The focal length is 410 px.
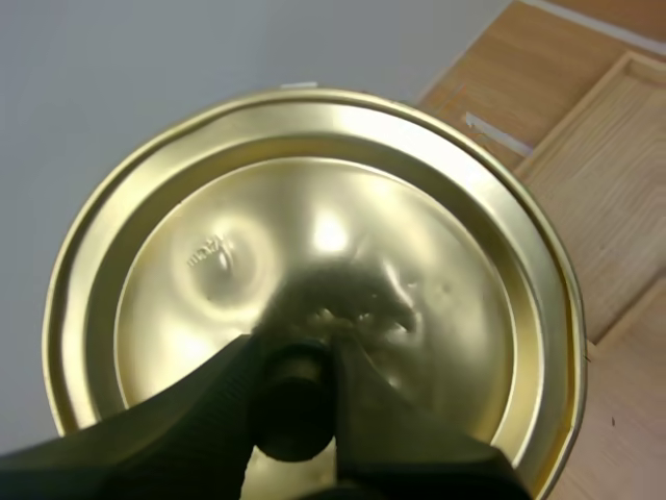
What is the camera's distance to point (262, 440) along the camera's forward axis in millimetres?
104

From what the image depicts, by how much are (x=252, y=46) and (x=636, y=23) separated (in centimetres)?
40.3

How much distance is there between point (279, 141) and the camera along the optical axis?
0.390 ft

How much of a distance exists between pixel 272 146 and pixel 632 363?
14.42 inches

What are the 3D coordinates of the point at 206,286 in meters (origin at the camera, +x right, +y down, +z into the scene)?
(-0.042, 0.012, 0.127)

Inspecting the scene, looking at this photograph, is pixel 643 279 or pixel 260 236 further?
pixel 643 279

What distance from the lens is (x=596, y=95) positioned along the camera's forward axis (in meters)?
0.396

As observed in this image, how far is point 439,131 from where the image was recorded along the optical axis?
11.7cm

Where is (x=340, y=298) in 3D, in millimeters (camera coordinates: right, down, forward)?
(0, 16, 128)

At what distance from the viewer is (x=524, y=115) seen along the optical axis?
435 mm

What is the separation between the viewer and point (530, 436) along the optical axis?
0.124m

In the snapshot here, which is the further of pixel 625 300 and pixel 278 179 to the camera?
pixel 625 300

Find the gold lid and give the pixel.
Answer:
(312, 271)

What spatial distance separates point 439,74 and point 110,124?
0.368 metres

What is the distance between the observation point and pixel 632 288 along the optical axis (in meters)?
0.347

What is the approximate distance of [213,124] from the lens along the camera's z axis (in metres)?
0.117

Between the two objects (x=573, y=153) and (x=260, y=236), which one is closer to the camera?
(x=260, y=236)

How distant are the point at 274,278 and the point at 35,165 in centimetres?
41.8
